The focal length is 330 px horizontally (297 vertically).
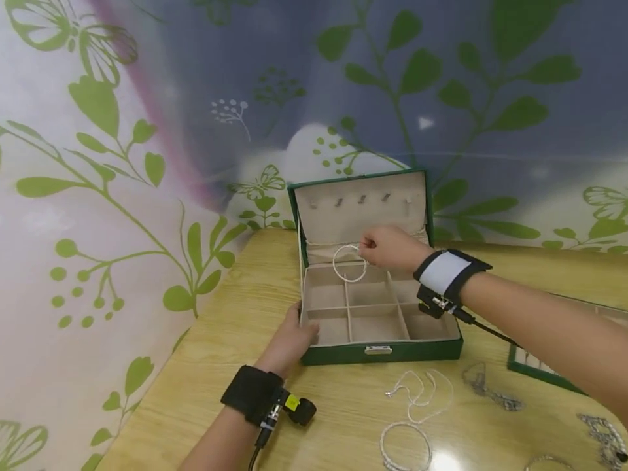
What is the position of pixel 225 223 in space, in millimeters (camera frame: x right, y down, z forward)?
(-171, -26, 649)

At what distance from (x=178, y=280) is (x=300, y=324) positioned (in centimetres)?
21.4

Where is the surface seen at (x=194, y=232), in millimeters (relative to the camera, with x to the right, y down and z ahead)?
(-205, -5, 577)

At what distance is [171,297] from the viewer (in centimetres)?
51.9

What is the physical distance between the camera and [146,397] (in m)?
0.513

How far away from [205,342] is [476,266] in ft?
1.483

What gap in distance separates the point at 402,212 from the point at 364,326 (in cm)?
21.7

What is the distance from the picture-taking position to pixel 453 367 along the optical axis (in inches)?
18.01

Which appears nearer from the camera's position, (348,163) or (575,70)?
(575,70)

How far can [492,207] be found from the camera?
53.5cm

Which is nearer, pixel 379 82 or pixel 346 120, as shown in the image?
pixel 379 82

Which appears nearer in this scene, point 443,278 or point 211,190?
point 443,278

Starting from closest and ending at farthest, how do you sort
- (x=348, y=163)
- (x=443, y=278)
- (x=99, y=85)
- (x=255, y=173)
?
1. (x=443, y=278)
2. (x=99, y=85)
3. (x=348, y=163)
4. (x=255, y=173)

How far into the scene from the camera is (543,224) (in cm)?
52.3

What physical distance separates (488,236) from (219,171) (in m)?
0.508

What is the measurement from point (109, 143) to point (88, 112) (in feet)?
0.148

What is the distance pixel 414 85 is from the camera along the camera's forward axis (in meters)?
0.437

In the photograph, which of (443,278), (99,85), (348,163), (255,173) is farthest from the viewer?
(255,173)

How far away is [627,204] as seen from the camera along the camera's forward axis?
0.443m

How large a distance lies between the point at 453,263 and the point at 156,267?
0.412 meters

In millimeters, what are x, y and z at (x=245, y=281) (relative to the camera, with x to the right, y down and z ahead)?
(-139, 105, 677)

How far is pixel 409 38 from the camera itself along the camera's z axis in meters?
0.394

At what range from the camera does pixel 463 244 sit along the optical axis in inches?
24.22
